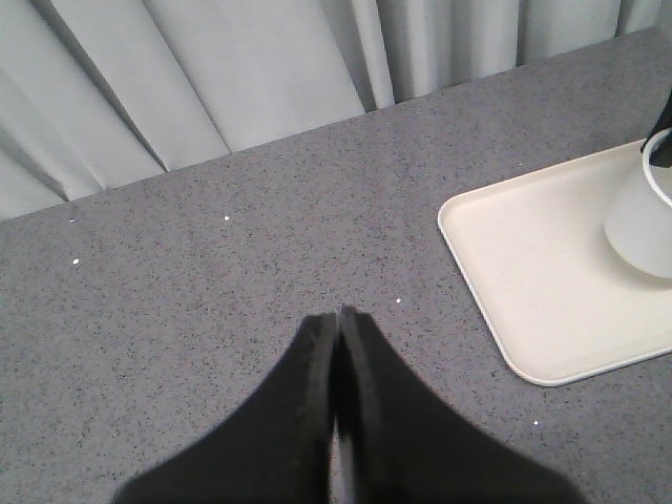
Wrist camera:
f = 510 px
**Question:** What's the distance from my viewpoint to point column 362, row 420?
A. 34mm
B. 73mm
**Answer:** B. 73mm

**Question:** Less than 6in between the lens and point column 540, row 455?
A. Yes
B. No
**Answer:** B. No

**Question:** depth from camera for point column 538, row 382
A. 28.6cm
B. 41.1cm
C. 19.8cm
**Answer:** B. 41.1cm

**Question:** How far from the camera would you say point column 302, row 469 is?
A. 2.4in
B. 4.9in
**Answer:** A. 2.4in

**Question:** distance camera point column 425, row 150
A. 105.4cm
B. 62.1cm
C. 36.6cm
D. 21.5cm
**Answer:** B. 62.1cm

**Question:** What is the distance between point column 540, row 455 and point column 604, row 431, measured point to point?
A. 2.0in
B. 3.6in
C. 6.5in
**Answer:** A. 2.0in

